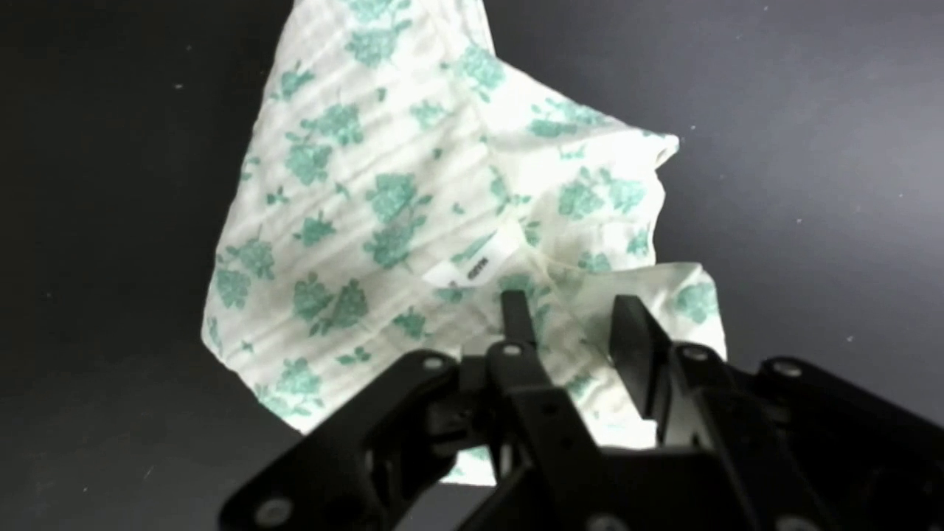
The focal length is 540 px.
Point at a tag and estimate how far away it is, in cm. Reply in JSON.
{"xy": [470, 273], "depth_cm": 15.6}
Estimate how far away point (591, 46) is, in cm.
17.9
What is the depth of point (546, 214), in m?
0.173
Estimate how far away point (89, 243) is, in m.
0.198
